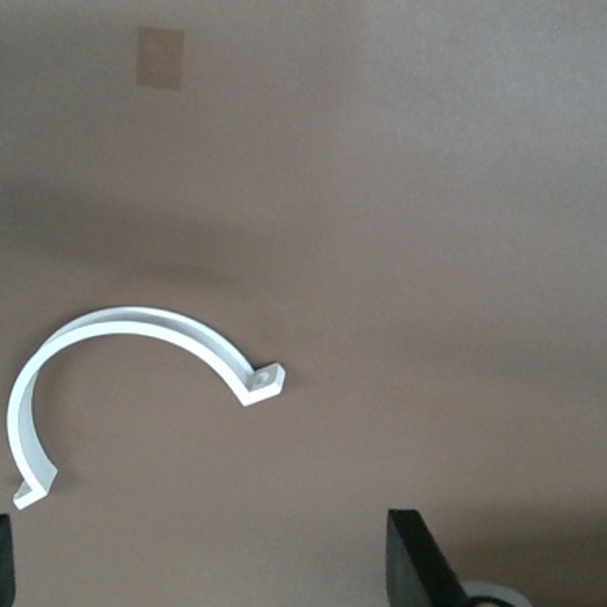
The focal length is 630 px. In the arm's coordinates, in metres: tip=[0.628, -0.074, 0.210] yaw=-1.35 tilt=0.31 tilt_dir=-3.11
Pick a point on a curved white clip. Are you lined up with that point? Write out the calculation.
Curved white clip: pixel (250, 384)
Going straight down, the gripper lands at: (246, 249)
Offset right in the picture ≈ 0.002 m
Offset up in the picture ≈ -0.079 m
Picture right, in the arm's axes = (cos(yaw), sin(yaw)) = (cos(-1.35), sin(-1.35)) = (0.219, -0.976)
Picture up, in the arm's axes = (-sin(yaw), cos(yaw)) = (0.976, 0.219)
Move = offset right * picture right + offset up * picture up = 0.002 * (0.219, -0.976) + (-0.079) * (0.976, 0.219) = (-0.077, -0.019) m
New position = tip + move = (0.628, -0.074) + (-0.077, -0.019) = (0.551, -0.093) m
Distance to move = sqrt((-0.077)^2 + (-0.019)^2) = 0.079 m
Lined up (within 0.02 m)? 0.079 >= 0.02, so no
